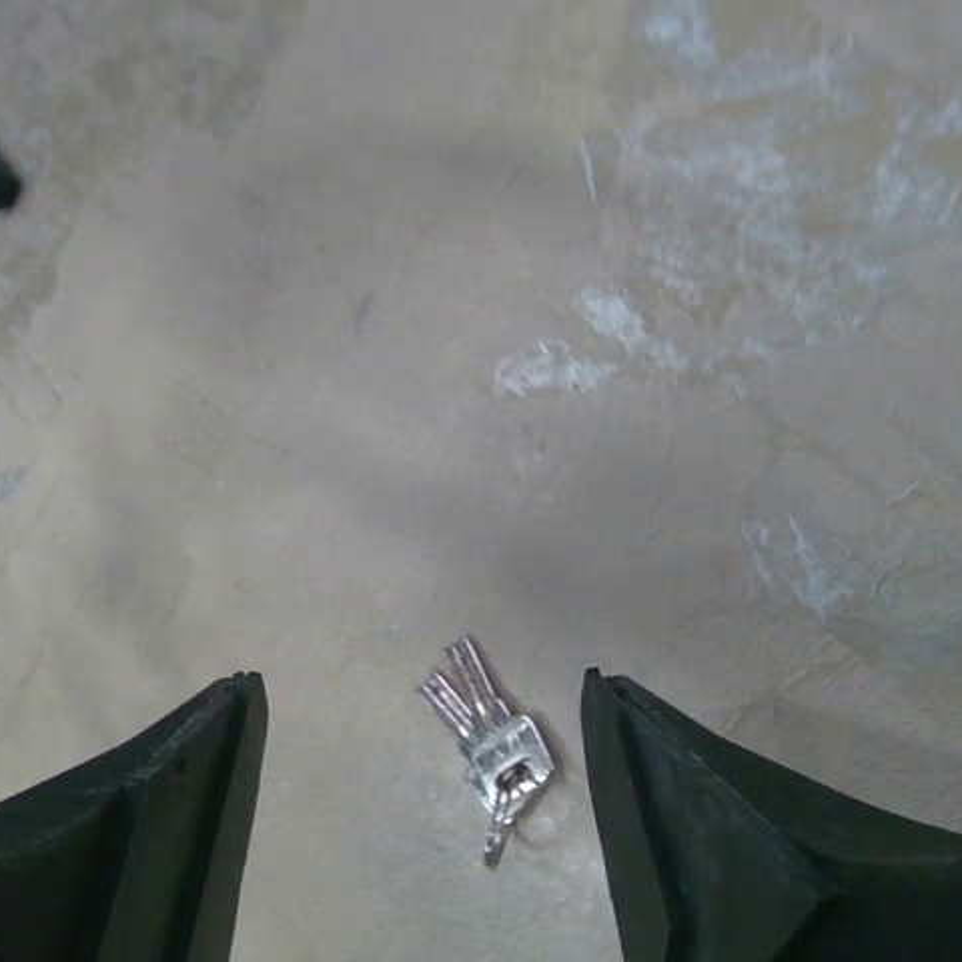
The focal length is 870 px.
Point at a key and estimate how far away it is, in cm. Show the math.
Location: (500, 740)
Opposite edges: (455, 643), (520, 814)
Size in pixels = √((520 − 455)² + (814 − 643)²) = 183 px
Real size ≈ 4.3 cm
Depth = focal length × real size / size in pixels = 870 × 4.3 / 183 = 20.4 cm
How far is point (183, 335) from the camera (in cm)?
30.0
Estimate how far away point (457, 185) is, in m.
0.24
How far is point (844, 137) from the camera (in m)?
0.18
